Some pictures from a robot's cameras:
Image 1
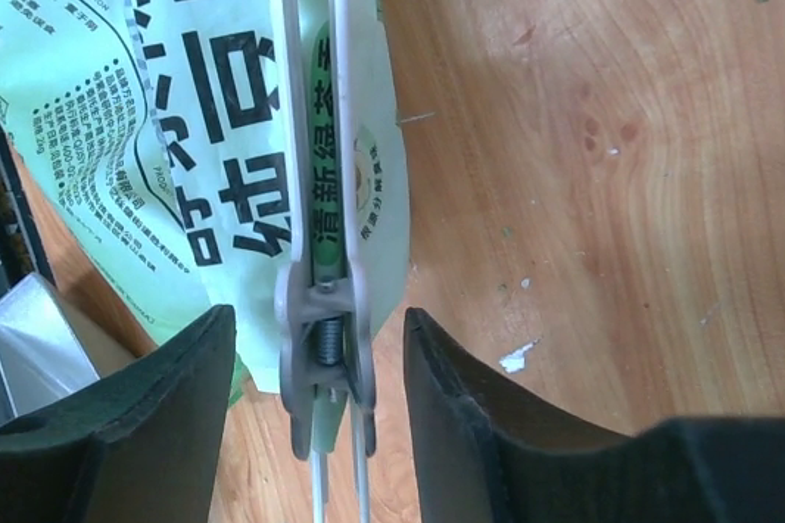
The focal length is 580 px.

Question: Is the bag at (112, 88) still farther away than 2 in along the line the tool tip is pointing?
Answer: yep

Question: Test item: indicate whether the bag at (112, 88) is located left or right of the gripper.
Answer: Left.

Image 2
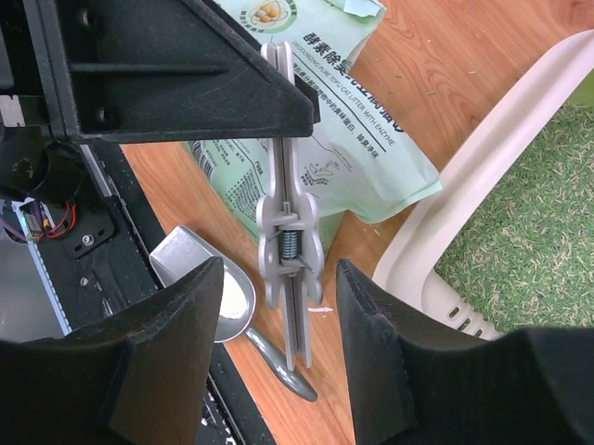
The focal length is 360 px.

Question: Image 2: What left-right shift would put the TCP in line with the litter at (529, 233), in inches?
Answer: Best guess: 9.6 in right.

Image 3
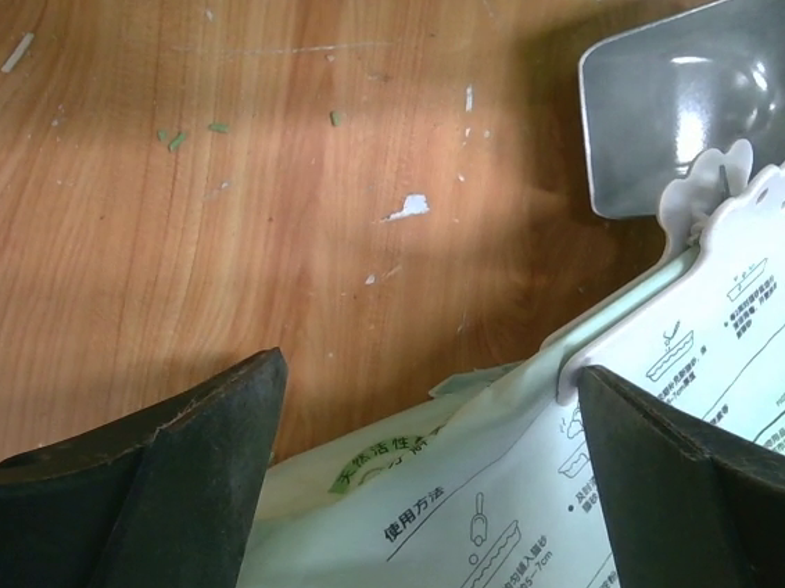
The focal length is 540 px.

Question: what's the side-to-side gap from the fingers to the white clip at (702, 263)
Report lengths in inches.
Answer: For the white clip at (702, 263): 3.2 in right.

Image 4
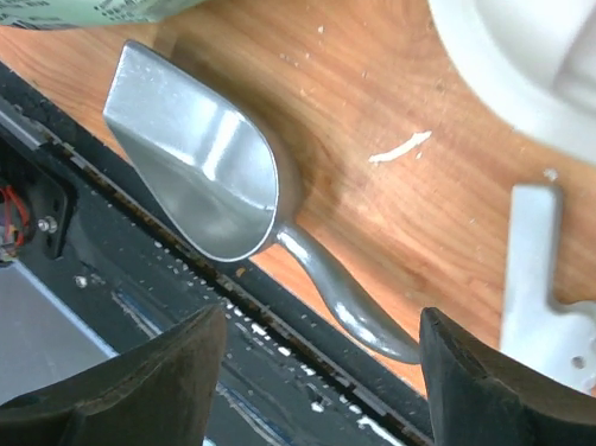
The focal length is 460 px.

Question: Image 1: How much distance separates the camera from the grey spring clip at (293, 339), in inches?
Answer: Close to 5.1 in.

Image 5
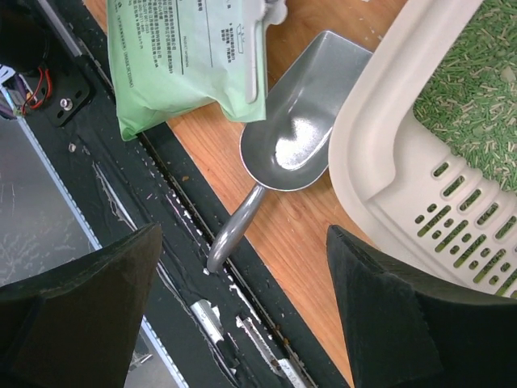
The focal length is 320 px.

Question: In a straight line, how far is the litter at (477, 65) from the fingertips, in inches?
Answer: 9.2 in away.

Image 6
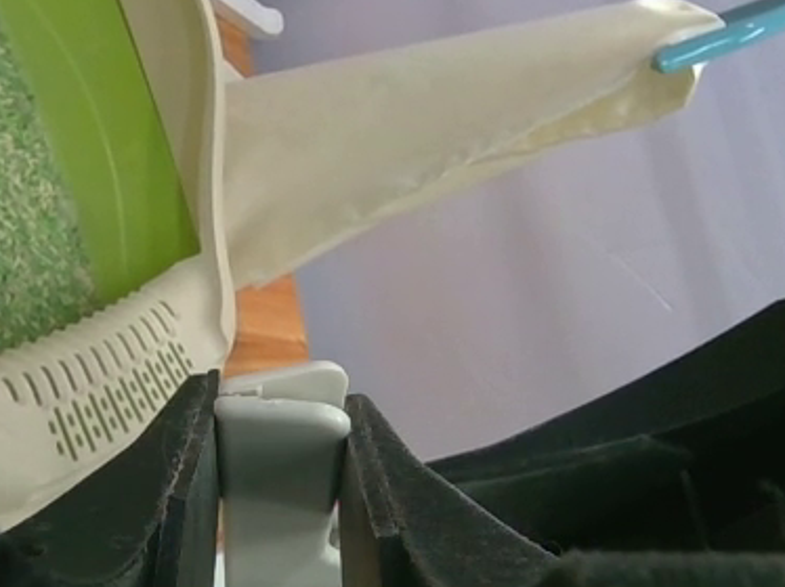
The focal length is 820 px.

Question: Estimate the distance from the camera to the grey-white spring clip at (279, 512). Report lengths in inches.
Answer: That's 5.7 in.

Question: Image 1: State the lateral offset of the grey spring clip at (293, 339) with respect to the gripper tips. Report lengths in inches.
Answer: About 0.2 in left, I think.

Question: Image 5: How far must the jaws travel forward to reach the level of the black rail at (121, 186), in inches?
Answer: Looks like 6.2 in.

